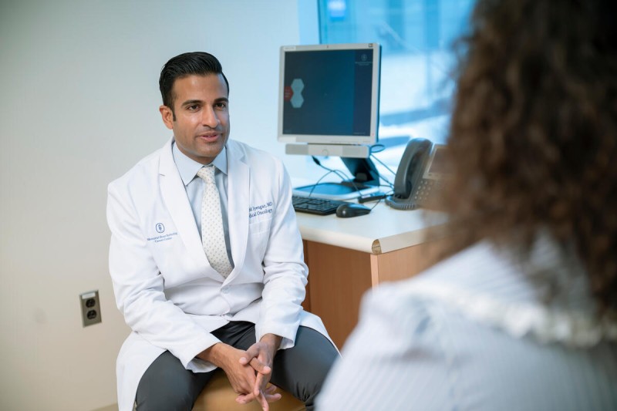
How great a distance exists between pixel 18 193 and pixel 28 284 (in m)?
0.33

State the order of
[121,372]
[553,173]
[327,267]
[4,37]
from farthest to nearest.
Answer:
[327,267], [4,37], [121,372], [553,173]

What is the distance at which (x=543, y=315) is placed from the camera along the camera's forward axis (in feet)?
1.64

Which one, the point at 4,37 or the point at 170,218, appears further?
the point at 4,37

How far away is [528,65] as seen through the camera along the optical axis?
500 millimetres

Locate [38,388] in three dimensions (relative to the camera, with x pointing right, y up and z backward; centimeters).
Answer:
(-99, -67, -223)

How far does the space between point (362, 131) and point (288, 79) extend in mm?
385

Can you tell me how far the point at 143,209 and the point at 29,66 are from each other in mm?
852

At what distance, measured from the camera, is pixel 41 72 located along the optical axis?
7.01ft

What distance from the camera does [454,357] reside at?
0.52m

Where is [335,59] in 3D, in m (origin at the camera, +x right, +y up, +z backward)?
(0.10, 0.55, -2.30)

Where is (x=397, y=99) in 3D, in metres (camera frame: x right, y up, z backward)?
(0.40, 0.47, -2.73)

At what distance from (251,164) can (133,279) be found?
49 cm

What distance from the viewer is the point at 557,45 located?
0.49 m

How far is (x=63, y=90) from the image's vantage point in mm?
2184

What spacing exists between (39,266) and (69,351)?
0.35 m

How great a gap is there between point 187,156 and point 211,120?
140 mm

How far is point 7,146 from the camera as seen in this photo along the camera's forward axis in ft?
6.91

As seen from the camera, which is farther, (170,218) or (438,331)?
(170,218)

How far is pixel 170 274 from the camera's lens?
65.0 inches

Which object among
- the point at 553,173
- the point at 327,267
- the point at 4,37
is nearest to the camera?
the point at 553,173

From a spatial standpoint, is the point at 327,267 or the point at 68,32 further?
the point at 327,267

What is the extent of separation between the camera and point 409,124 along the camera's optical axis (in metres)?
2.72
